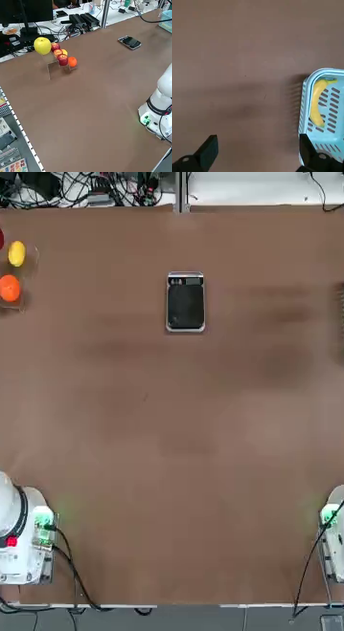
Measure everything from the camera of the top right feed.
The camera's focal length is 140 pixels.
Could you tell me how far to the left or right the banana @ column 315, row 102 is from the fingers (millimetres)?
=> right by 167 mm
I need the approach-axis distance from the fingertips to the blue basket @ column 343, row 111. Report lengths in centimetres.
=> about 33 cm
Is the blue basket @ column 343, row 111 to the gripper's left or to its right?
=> right
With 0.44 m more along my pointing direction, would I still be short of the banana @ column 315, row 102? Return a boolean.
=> false
